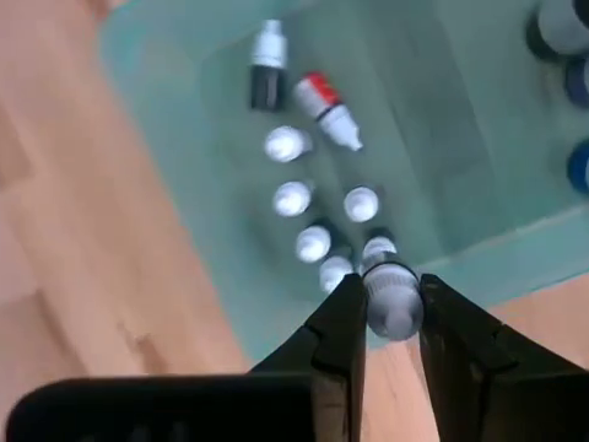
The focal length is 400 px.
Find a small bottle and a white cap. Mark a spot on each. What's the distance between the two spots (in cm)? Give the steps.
Small bottle: pixel (318, 98), depth ≈ 21.5 cm
White cap: pixel (362, 201), depth ≈ 21.0 cm
Offset across the image ≈ 6.1 cm
Depth offset = 21.5 − 21.0 = 0.5 cm
Straight-line distance = √(offset across the image² + depth offset²) = √(6.1² + 0.5²) = 6.1 cm
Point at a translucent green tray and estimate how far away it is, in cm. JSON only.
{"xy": [474, 128], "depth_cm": 23.1}
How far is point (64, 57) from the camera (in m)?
0.242
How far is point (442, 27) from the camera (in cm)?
22.2
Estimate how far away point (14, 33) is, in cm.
24.2
